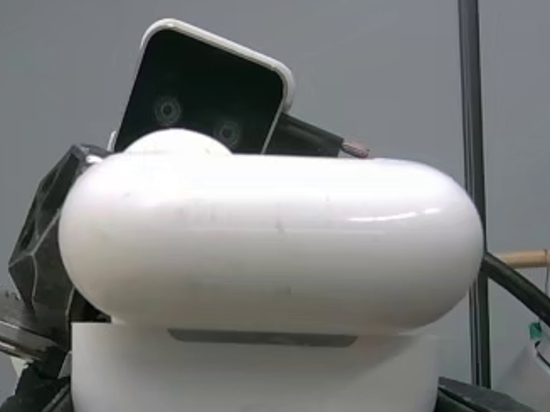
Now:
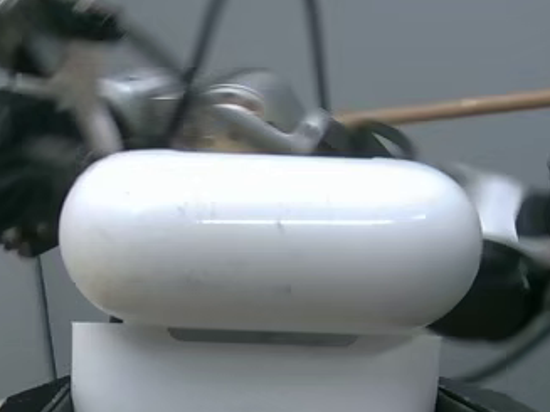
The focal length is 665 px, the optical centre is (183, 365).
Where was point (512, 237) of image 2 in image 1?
out of view
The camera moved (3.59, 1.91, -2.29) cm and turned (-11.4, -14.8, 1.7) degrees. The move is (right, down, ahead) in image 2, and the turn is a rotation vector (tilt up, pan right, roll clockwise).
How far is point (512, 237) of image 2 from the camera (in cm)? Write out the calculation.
Same point in image 1: out of view, so can't triangulate
Estimated depth ≈ 33.4 cm
